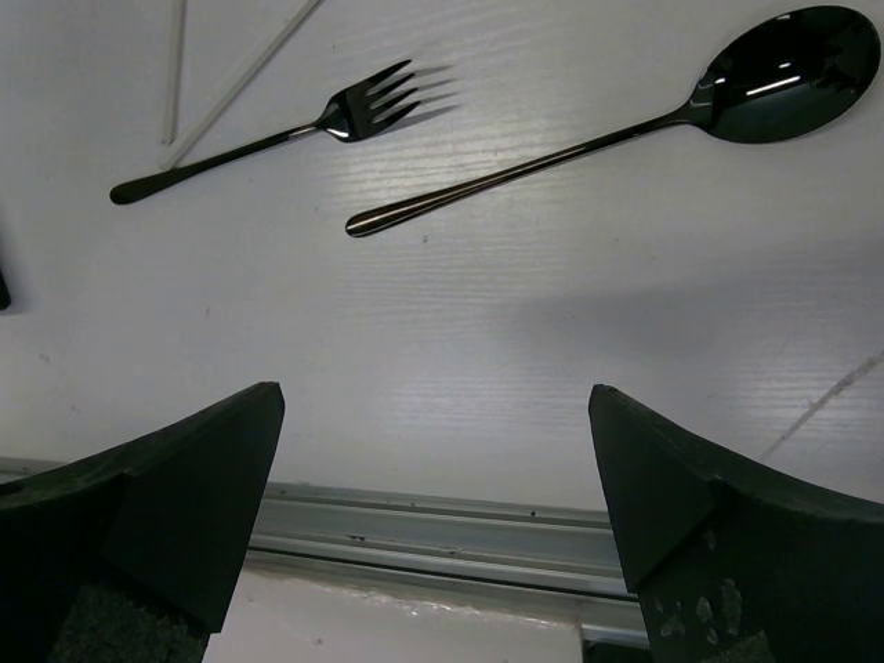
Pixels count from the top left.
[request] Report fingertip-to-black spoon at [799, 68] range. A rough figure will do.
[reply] 0.15 m.
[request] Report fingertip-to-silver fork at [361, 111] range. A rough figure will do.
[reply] 0.15 m.
